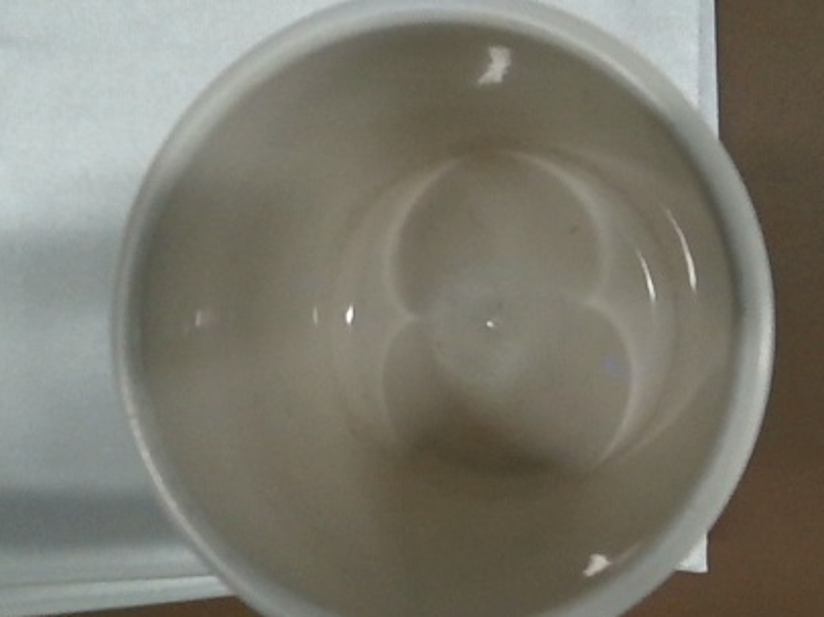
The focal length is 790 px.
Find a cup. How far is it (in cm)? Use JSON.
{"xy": [443, 303], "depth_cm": 17.0}
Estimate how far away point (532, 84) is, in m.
0.12
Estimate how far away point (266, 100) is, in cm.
11.7
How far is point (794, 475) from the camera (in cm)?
33.2
